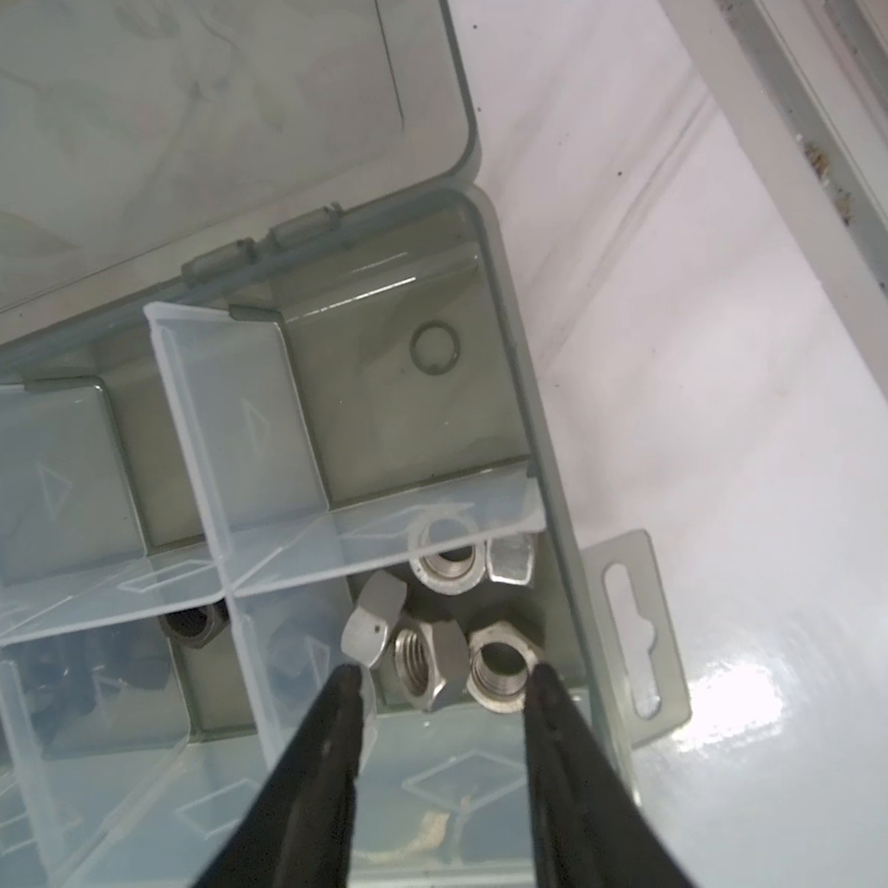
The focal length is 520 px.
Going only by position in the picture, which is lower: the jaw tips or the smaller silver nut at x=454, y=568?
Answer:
the jaw tips
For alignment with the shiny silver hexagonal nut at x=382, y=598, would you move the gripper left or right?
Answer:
left
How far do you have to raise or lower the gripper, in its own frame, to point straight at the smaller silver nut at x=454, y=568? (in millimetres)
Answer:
down by 21
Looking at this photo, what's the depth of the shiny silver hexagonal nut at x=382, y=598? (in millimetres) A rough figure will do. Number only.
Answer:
151
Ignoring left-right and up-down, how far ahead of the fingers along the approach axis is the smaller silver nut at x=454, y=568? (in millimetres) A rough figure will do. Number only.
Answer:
54
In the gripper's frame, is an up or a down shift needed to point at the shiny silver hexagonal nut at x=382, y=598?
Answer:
down
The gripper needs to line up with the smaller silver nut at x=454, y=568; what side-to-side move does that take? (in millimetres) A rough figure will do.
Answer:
right by 3
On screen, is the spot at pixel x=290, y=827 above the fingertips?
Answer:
no
